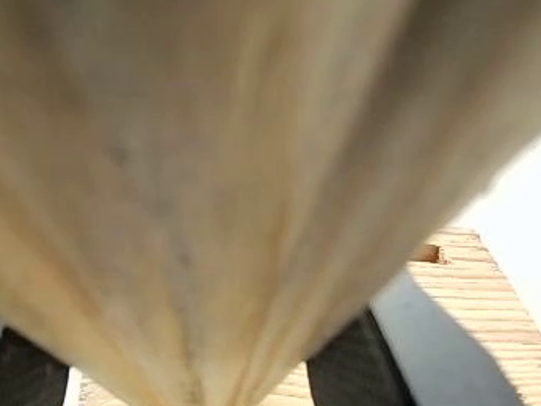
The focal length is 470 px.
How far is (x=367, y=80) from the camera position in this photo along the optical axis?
0.042m

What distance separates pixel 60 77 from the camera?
0.038 metres

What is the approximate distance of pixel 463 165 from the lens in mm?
51

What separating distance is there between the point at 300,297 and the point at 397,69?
0.032 metres

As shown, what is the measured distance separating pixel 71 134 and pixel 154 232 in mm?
15

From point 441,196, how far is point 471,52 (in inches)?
0.67

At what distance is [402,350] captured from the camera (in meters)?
0.065

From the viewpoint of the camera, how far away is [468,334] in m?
0.068

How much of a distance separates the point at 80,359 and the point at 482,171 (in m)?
0.060

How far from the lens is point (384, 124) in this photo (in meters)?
0.046

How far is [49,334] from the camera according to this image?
0.065 metres

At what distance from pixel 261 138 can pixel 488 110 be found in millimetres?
21

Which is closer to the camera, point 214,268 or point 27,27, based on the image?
point 27,27

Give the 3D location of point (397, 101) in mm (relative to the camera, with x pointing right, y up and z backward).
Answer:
(11, 9, -44)

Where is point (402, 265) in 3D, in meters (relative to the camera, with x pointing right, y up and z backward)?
(0.017, -0.008, -0.064)

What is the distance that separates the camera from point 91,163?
0.043 meters

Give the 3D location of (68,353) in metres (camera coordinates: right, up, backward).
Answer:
(-0.031, -0.023, -0.069)

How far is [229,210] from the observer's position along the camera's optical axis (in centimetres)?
5.0
